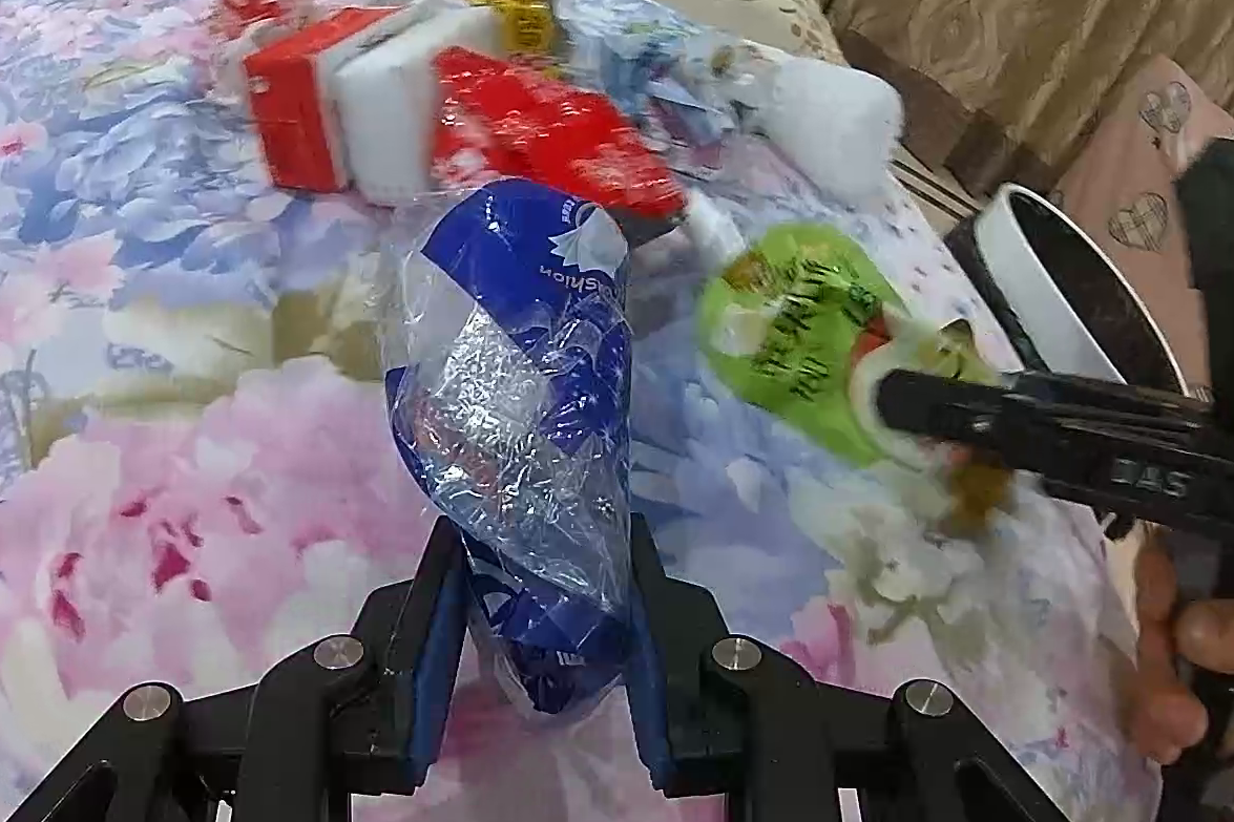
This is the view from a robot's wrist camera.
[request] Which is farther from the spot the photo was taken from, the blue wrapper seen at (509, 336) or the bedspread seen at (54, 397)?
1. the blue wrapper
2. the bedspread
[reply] 2.
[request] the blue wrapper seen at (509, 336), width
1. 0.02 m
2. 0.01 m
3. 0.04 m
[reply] 3.
